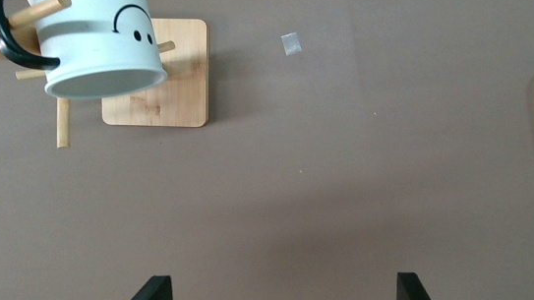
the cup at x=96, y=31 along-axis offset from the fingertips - 141 millimeters
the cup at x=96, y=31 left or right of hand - Left
